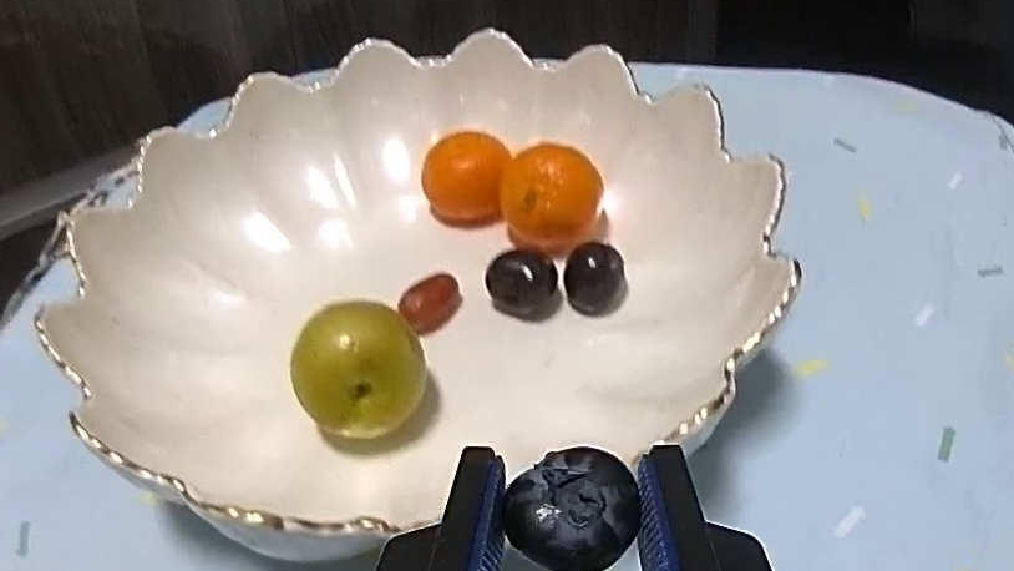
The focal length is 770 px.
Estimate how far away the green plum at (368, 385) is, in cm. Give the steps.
Actual size ≈ 5.0 cm
Endpoints: (318, 311), (399, 432)
Size in the image = √((399 − 318)² + (432 − 311)²) = 146 px
Distance from the camera = focal length × actual size / size in the image = 770 × 5.0 / 146 = 26.4 cm
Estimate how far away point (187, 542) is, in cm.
23.8
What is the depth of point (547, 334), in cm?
30.9
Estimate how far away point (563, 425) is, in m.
0.271
